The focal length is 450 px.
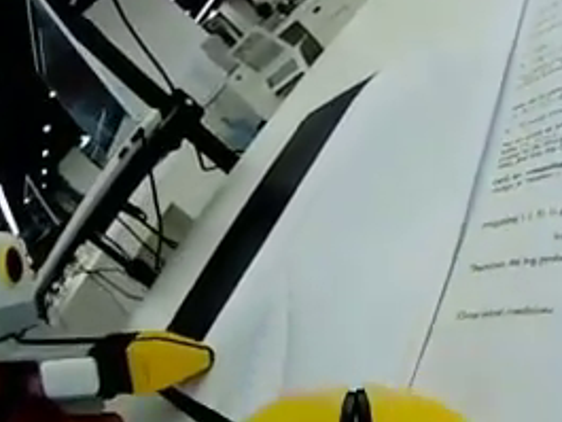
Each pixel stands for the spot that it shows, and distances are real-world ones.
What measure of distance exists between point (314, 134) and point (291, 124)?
12.1 cm

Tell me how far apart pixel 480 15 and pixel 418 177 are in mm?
168

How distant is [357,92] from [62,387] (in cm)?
33.8

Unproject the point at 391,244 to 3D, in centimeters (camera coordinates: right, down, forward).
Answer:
(4.4, 1.4, 17.5)

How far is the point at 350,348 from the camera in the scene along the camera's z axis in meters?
0.15

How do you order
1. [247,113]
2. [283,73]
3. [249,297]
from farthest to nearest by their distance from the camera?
[247,113] > [283,73] > [249,297]

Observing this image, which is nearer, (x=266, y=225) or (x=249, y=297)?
(x=249, y=297)

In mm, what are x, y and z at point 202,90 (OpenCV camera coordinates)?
(-815, -1210, 4389)

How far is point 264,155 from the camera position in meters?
0.53

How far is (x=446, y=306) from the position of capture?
126 millimetres

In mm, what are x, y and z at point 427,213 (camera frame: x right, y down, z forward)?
(57, 1, 169)

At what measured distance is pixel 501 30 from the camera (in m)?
0.23

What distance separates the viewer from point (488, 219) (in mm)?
135

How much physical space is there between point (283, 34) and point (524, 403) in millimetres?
3382

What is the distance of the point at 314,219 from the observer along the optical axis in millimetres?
264

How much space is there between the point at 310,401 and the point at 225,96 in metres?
4.28

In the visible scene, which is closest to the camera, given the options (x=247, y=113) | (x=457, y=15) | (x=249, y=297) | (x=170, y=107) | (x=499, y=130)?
(x=499, y=130)

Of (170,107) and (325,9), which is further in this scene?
(325,9)

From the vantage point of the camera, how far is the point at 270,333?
0.682 feet

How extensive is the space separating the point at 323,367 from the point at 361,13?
771 millimetres

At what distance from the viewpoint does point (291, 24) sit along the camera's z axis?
10.150 feet

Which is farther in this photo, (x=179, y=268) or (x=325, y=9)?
(x=325, y=9)

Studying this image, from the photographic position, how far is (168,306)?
41.4 cm
